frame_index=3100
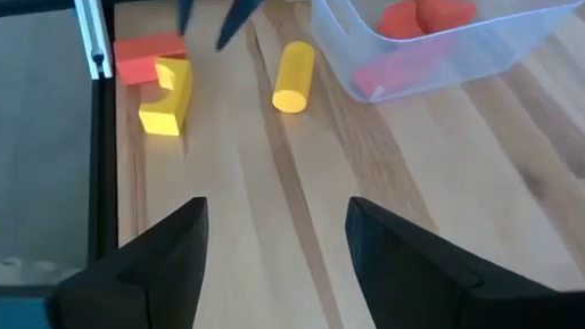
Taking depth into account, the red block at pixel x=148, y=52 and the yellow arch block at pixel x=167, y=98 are 0.051 m apart.
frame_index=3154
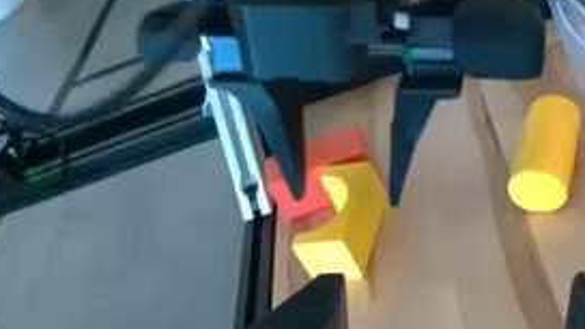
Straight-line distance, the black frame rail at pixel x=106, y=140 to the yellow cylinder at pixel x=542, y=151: 0.354 m.
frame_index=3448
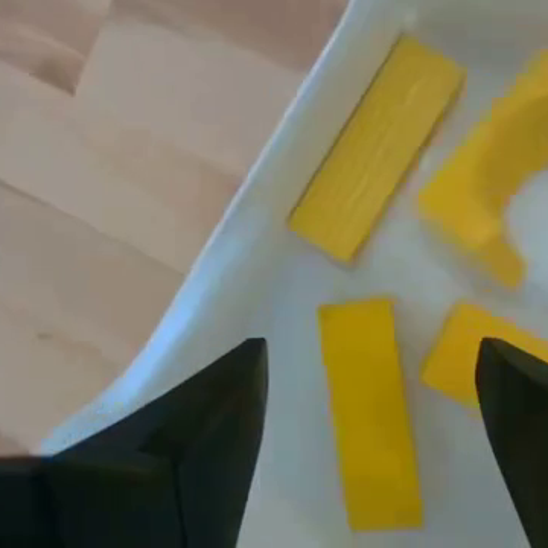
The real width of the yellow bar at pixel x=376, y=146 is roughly 0.027 m.
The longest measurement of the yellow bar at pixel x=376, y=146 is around 0.077 m.
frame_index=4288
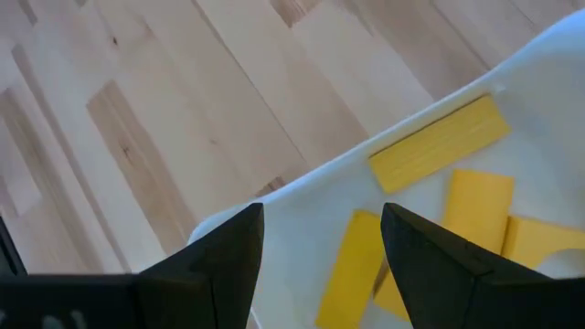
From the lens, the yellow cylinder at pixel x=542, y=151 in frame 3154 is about 0.354 m away.
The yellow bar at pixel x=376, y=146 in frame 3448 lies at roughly 0.171 m from the camera.
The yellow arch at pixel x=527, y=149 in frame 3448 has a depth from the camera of 0.152 m.
